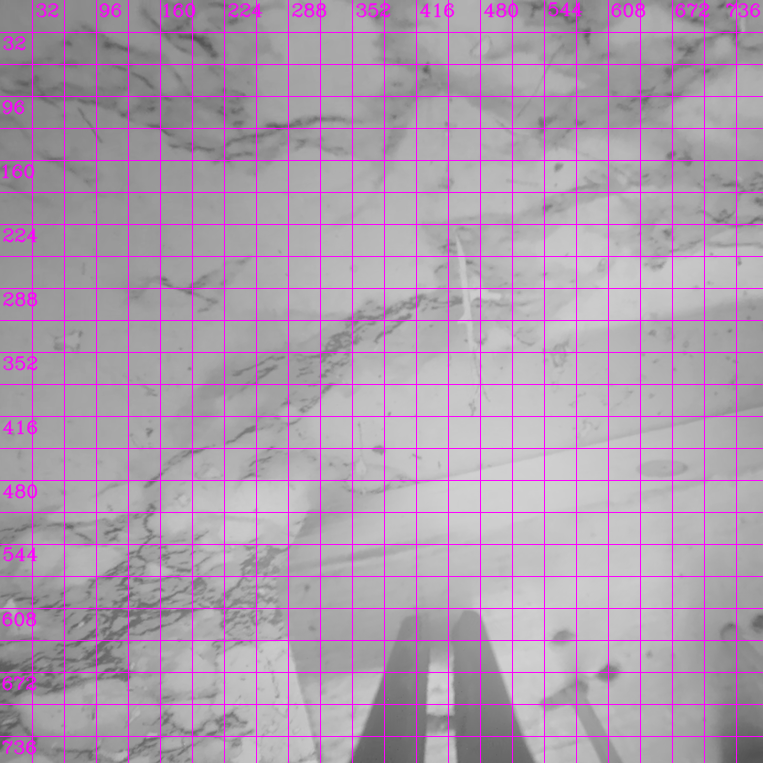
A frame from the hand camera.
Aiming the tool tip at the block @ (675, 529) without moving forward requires 0.051 m to the right and 0.022 m up.
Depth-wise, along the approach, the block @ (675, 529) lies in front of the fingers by 0.006 m.
